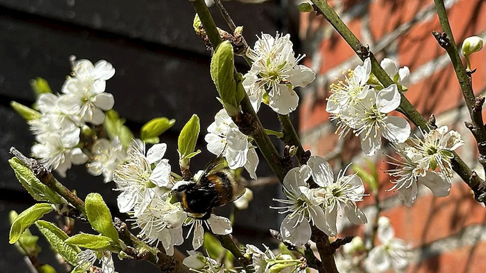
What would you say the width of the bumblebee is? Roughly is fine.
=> 1 centimeter
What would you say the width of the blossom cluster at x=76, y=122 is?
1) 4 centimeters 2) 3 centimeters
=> 1
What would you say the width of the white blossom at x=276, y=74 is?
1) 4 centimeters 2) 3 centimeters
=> 2
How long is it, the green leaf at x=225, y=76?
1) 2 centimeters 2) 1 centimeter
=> 1
